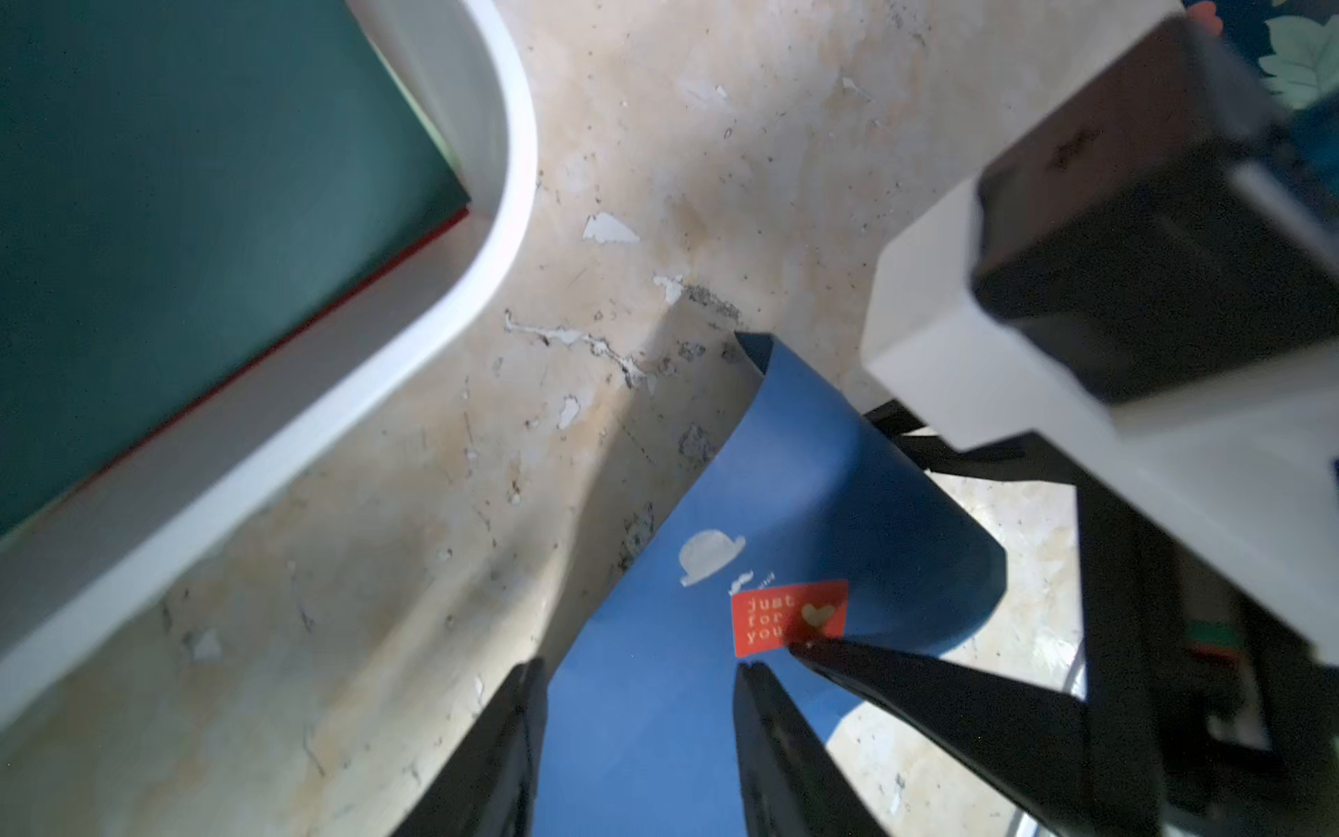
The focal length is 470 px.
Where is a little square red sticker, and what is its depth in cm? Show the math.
Position in the image: (802, 612)
Edge pixels: (733, 626), (846, 609)
Apparent size = sqrt((846 - 733)**2 + (626 - 609)**2) = 114 px
Physical size ~ 3.8 cm
Depth = focal length * physical size / apparent size = 470 * 3.8 / 114 = 15.7 cm
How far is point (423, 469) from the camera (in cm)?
14.1
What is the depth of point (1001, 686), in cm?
11.0
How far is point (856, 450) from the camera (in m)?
0.141
